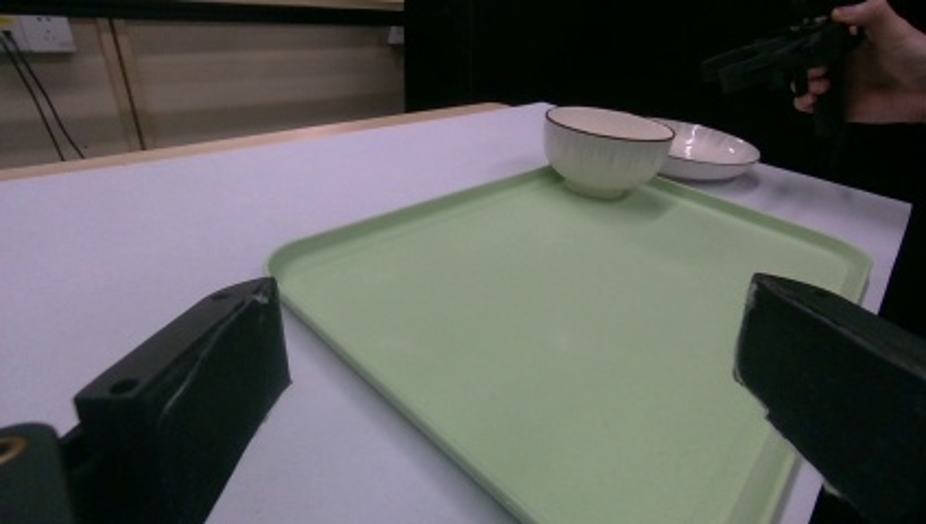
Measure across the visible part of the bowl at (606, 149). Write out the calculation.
Physical size ≈ 10.2 cm
Edges: (545, 142), (663, 165)
Size in the image = √((663 − 545)² + (165 − 142)²) = 120 px
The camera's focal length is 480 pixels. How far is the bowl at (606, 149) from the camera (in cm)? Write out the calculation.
Depth = focal length × physical size ÷ size in the image = 480 × 10.2 ÷ 120 = 40.8 cm
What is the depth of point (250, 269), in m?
0.290
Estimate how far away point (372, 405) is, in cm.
20.8
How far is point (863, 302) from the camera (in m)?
0.321
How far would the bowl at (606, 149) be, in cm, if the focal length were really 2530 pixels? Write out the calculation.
Depth = focal length × physical size ÷ size in the image = 2530 × 10.2 ÷ 120 = 215.1 cm
